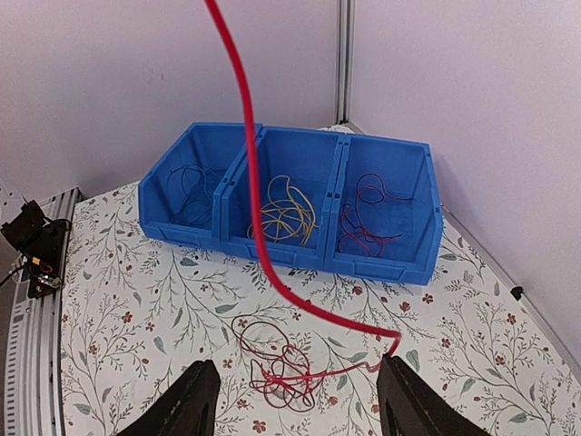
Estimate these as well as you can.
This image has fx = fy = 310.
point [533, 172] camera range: 35.2 cm
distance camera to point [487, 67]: 36.8 cm
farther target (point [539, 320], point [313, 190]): Point [313, 190]
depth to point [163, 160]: 50.1 cm
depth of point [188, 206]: 57.0 cm
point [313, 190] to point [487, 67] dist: 38.0 cm
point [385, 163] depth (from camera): 54.2 cm
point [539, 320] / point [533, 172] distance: 23.8 cm
